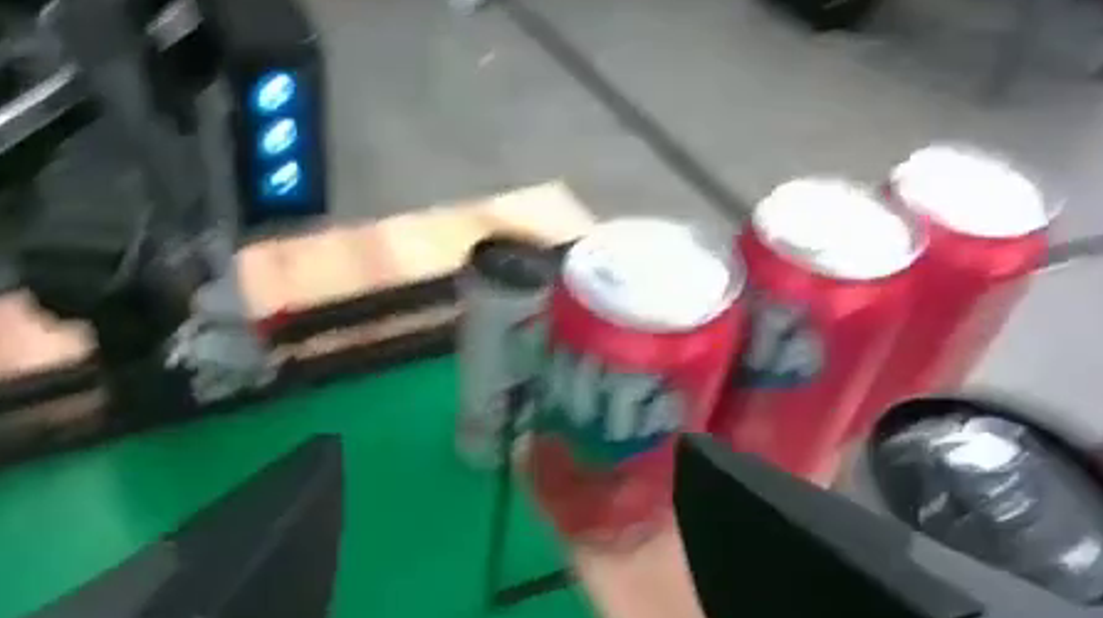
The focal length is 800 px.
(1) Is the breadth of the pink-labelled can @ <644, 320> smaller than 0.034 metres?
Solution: No
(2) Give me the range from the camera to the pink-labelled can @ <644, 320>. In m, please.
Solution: About 0.245 metres
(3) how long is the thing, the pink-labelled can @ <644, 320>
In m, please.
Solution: About 0.125 metres
